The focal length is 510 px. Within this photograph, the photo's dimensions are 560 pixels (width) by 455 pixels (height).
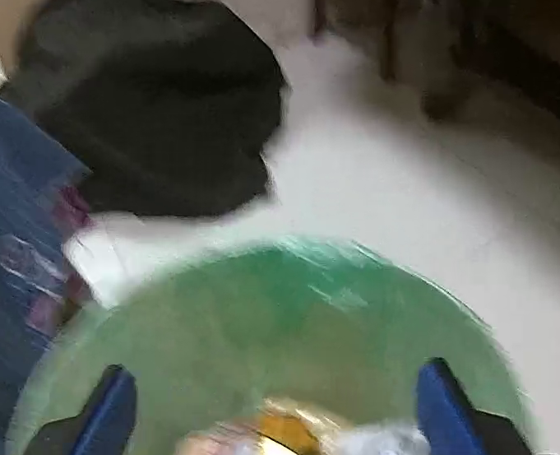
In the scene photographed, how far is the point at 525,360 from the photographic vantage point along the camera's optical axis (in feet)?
2.32

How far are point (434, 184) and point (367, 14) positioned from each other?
1.00 meters

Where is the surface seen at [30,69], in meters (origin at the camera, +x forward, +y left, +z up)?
(1.211, 0.680, 0.438)

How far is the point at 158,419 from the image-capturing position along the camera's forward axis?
0.947 ft

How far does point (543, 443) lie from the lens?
1.973 ft

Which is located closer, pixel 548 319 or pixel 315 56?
pixel 548 319

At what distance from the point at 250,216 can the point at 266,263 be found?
0.77 metres

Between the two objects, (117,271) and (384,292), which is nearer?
(384,292)

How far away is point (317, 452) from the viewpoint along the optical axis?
299mm

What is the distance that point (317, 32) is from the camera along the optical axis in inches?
66.11

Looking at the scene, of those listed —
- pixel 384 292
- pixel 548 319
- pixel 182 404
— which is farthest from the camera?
pixel 548 319

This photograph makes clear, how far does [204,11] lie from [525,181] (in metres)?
0.90

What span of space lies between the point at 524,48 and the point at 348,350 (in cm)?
108.0

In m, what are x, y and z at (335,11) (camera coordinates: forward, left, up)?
(1.684, -0.196, 0.772)

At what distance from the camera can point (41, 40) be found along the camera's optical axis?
3.875ft

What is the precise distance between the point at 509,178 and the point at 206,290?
92.5 cm

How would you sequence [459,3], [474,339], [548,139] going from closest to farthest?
1. [474,339]
2. [548,139]
3. [459,3]

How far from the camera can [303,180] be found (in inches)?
43.66

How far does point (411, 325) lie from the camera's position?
0.26m

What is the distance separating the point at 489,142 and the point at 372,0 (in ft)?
2.91

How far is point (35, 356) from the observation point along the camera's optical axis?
381mm

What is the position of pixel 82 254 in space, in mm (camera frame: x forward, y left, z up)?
(1028, 424, -56)

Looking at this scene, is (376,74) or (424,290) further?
(376,74)
